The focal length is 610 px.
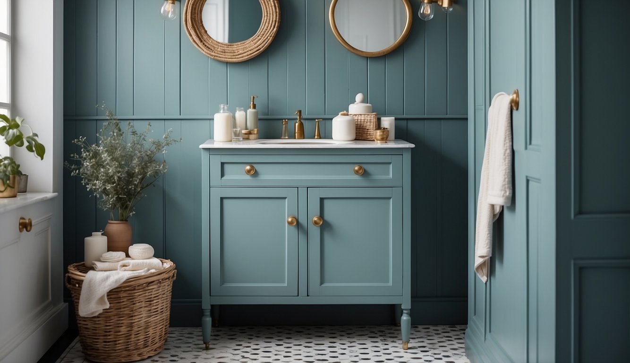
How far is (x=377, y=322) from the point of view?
124 inches

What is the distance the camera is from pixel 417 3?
3.07 m

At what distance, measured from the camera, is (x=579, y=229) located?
1.69m

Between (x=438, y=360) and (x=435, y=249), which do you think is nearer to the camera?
(x=438, y=360)

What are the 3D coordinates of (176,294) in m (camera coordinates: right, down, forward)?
(-0.72, 0.59, 3.15)

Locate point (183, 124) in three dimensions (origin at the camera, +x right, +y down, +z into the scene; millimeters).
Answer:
(-667, -291, 3094)

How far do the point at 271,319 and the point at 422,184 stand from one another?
1.05 meters

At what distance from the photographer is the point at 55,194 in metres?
2.85

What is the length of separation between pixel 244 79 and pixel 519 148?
155cm

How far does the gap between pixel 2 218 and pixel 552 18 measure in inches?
80.0

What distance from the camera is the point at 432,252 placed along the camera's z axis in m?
3.17

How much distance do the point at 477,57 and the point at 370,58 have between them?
26.8 inches

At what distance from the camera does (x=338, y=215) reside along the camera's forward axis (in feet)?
8.91

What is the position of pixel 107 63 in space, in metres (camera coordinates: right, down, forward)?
(-1.04, -0.59, 3.06)

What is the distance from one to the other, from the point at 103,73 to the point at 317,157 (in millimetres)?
1223

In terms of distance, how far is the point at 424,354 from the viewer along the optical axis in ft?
8.98

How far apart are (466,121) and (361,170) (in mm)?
763

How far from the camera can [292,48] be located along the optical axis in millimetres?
3072

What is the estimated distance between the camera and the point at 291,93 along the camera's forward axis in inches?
122
